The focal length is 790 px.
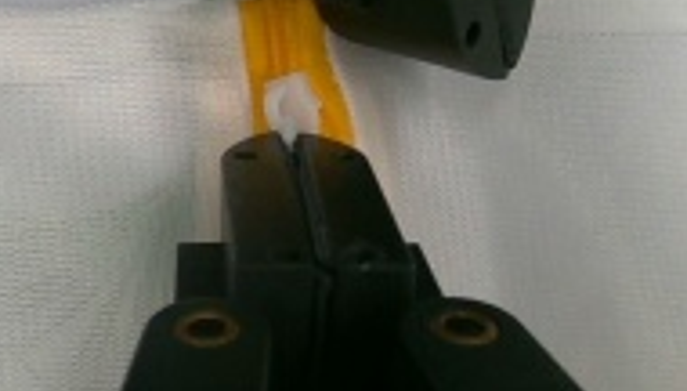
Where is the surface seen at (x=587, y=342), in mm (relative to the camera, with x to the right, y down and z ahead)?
(36, 22, 127)

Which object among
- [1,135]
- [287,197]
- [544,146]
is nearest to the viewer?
[287,197]

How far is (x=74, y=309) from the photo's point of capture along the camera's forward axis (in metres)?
0.108

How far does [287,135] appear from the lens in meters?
0.114

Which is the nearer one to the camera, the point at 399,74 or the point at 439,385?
the point at 439,385

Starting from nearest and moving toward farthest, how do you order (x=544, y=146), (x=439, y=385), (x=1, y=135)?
(x=439, y=385) < (x=1, y=135) < (x=544, y=146)

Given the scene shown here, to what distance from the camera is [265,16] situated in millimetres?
114

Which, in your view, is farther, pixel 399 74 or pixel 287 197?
pixel 399 74

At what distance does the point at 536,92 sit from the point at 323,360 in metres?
0.073

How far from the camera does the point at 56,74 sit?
0.107 meters

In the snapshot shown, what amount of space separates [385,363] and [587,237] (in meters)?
0.069

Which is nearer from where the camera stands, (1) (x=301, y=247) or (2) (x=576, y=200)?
(1) (x=301, y=247)

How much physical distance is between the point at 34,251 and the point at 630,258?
0.294ft

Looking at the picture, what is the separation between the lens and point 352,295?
66 mm

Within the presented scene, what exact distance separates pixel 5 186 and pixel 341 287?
0.063m

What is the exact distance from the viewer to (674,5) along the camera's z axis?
0.435ft

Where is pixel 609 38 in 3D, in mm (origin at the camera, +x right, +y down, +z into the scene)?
(41, -25, 130)

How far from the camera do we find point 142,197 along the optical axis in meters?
0.110

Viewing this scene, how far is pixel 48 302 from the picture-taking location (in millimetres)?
107

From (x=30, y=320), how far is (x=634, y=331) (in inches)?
3.54

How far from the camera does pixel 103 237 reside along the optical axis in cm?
10.9

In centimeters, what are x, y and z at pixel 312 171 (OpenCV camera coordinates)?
(-0.4, -0.3, 8.4)
